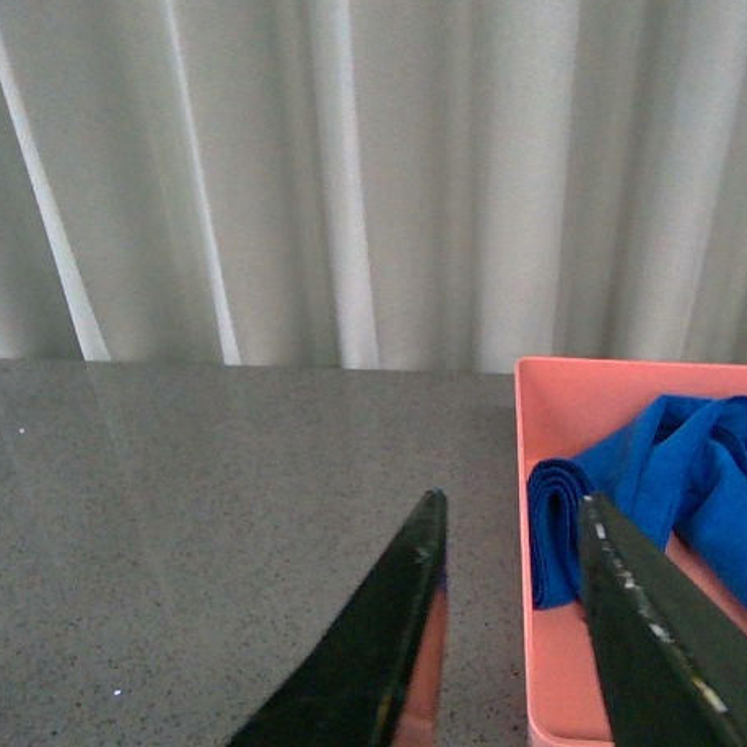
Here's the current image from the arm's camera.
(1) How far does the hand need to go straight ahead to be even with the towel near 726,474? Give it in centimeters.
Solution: 27.6 cm.
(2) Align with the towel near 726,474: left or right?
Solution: Right.
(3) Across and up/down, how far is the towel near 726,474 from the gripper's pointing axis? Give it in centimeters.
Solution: 18.6 cm right, then 22.2 cm down.
